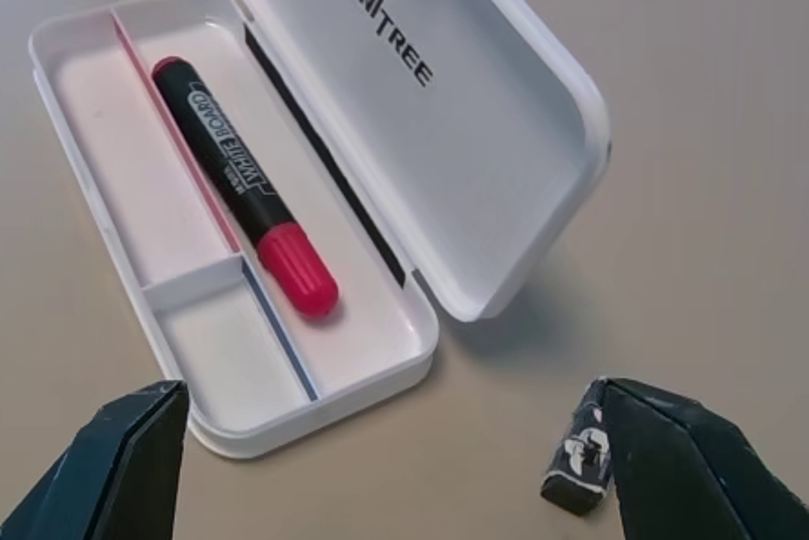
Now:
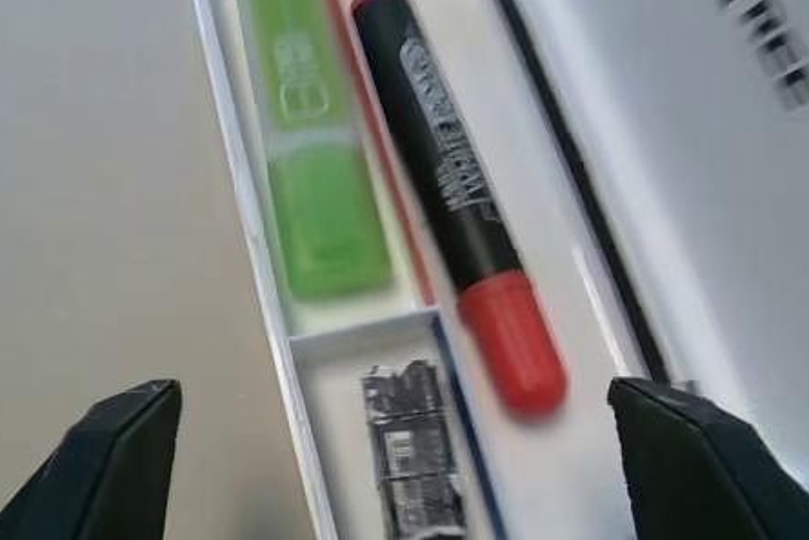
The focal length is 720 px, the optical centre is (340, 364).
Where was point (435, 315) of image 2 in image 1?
[241, 259]
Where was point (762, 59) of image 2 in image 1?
[404, 60]
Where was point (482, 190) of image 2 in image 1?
[258, 176]
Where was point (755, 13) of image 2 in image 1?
[394, 35]
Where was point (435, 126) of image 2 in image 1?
[219, 142]
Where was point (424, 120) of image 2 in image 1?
[211, 140]
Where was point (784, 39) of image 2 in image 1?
[410, 48]
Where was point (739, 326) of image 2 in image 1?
[430, 225]
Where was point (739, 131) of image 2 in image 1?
[401, 107]
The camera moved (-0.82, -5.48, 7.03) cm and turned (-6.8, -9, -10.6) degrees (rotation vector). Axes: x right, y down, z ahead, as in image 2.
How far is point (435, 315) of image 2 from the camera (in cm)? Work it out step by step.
In image 1: (241, 259)
Lens distortion: small
Without the rotation = (241, 259) rotated by (6.8, 9, 10.6) degrees = (382, 165)
Shift in y = 165 − 315 = -150 px
Pixels from centre = 165 − 364 = -199 px
Depth = (focal length × move down − pixels from centre × move ahead) ÷ shift = (720 × (-5.48) − (-199) × 7.03) ÷ (-150) = (-3945.6 − (-1398.97)) ÷ (-150) = -2546.63 ÷ (-150) = 17.0 cm
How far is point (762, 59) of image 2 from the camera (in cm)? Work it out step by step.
In image 1: (404, 60)
Lens distortion: small
Without the rotation = (404, 60) rotated by (6.8, 9, 10.6) degrees = (597, -29)
Shift in x = 597 − 762 = -165 px
Pixels from centre = 597 − 340 = 257 px
Depth = (focal length × move right − pixels from centre × move ahead) ÷ shift = (720 × (-0.82) − 257 × 7.03) ÷ (-165) = (-590.4 − 1806.71) ÷ (-165) = -2397.11 ÷ (-165) = 14.5 cm
